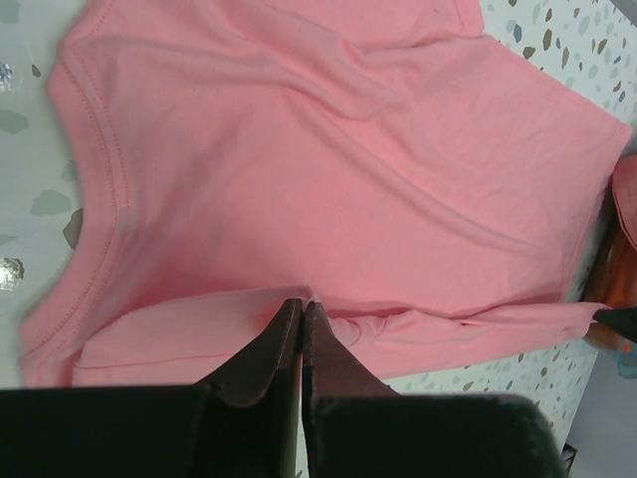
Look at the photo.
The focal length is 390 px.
I'm checking: the surface at 54,118 further than 10 inches from the camera?
no
i need the depth for the surface at 250,373
Give it in inches. Use a full sentence.
In camera coordinates, the surface at 250,373 has a depth of 3.1 inches.
Can you tell me which is farther away, the surface at 58,100 or the surface at 225,225? Use a full sentence.
Of the surface at 58,100 and the surface at 225,225, the more distant from the viewpoint is the surface at 225,225.
From the camera, how far is the surface at 287,221, in inches? Use a full sentence.
From where the picture was taken, the surface at 287,221 is about 10.7 inches away.
Which is more close to camera, the surface at 407,291 or the surface at 513,229? Use a full sentence.
Measured from the camera, the closer of the surface at 407,291 and the surface at 513,229 is the surface at 407,291.
The surface at 513,229 is how far from the surface at 225,225, in inches? Use a full sentence.
The distance separating the surface at 225,225 and the surface at 513,229 is roughly 13.1 inches.
